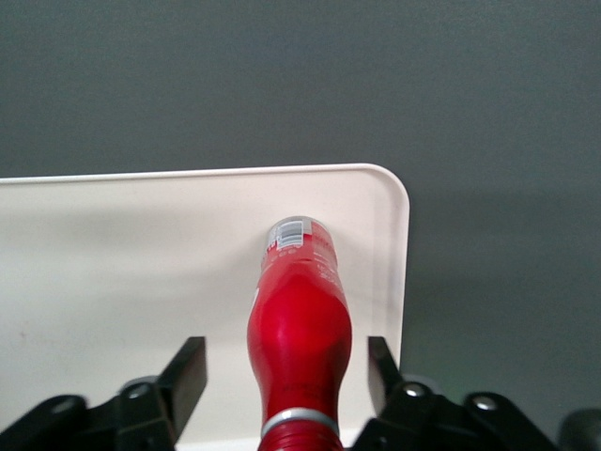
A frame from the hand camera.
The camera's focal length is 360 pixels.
The depth of the spot at pixel column 299, row 205 is 26.6cm.
Between the spot at pixel column 269, row 138 and the spot at pixel column 234, row 427, the one that lies farther from the camera is the spot at pixel column 234, row 427.
In camera coordinates, the spot at pixel column 33, row 68 has a depth of 22.8cm.
